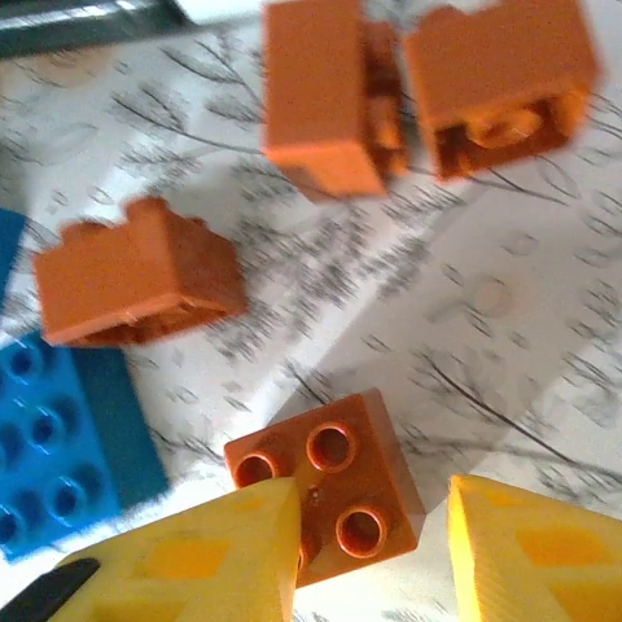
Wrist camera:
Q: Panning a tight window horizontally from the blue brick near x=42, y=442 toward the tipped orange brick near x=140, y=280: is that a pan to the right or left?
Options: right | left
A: right
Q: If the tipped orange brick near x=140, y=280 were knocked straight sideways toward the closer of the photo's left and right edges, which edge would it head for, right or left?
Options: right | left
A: left
